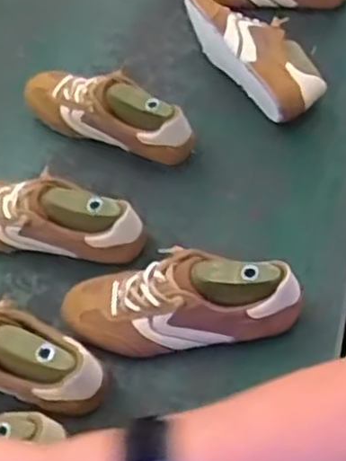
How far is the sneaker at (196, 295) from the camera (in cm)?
66.4
